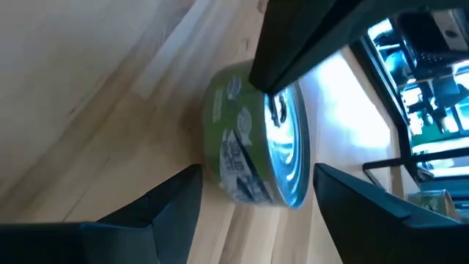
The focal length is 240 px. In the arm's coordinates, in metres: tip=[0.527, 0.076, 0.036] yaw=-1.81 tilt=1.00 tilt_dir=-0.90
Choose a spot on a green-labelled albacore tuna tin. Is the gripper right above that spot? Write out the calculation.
Green-labelled albacore tuna tin: pixel (256, 136)
Spot straight below the gripper: (262, 173)
Offset right in the image: about -0.016 m
Offset up in the image: about 0.011 m
Image right, in the arm's axes = (cos(yaw), sin(yaw)) = (cos(-1.81), sin(-1.81)) = (-0.237, -0.972)
Image up, in the arm's axes = (-sin(yaw), cos(yaw)) = (0.972, -0.237)
Move = offset right * image right + offset up * image up = -0.016 * (-0.237, -0.972) + 0.011 * (0.972, -0.237) = (0.014, 0.013) m
Target = tip + move = (0.527, 0.076) + (0.014, 0.013) = (0.541, 0.089) m
Length of the move = sqrt(0.014^2 + 0.013^2) = 0.019 m
Lined up (within 0.02 m)? 0.019 < 0.02, so yes
